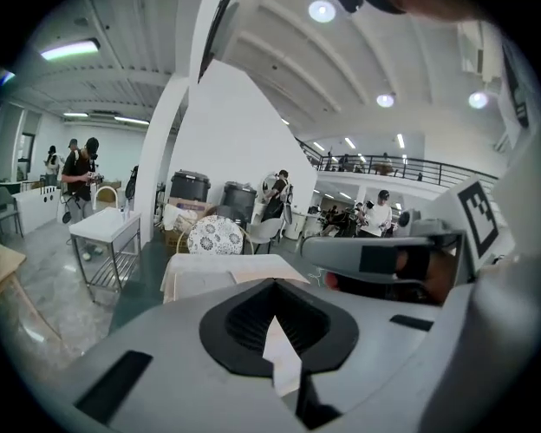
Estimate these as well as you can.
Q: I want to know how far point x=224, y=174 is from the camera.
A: 244.3 cm.
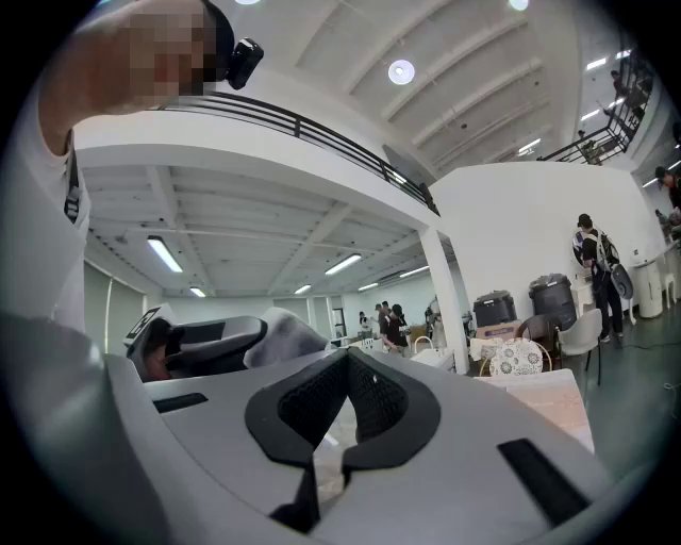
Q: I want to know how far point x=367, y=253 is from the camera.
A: 362.5 cm.
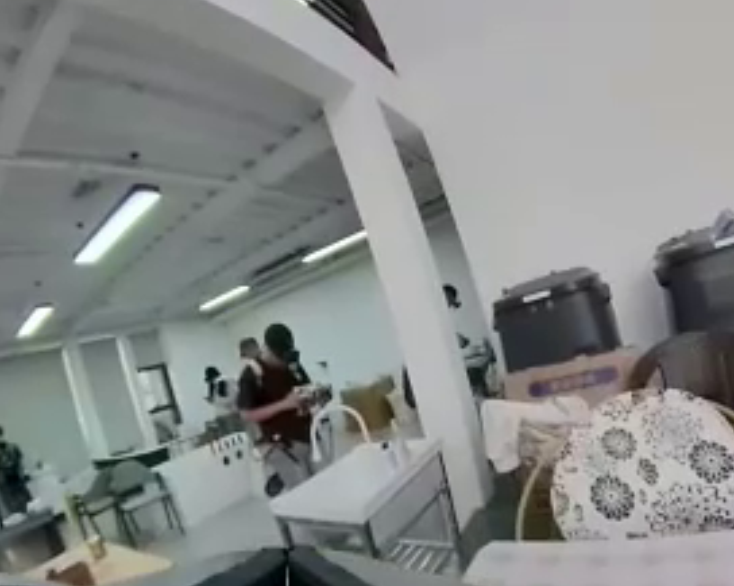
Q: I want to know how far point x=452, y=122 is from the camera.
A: 270.7 cm.
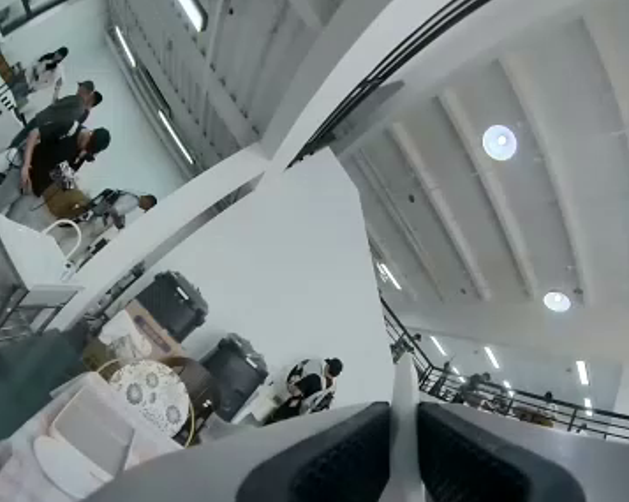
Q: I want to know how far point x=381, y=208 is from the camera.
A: 712.5 cm.
